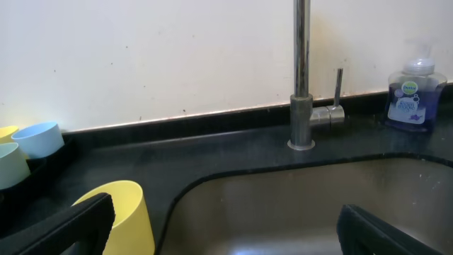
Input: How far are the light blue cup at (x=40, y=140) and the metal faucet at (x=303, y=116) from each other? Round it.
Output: about 50 centimetres
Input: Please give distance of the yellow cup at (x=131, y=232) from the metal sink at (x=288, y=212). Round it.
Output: about 29 centimetres
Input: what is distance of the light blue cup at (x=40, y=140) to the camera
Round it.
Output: about 45 centimetres
